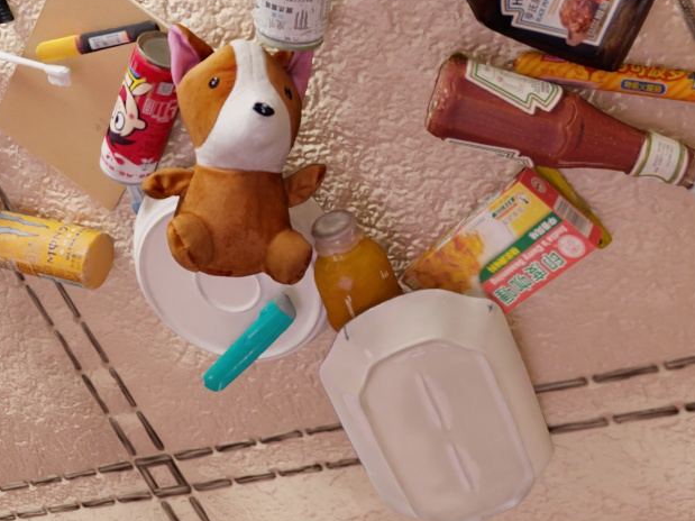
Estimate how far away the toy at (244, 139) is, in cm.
80.5
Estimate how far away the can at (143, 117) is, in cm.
88.6
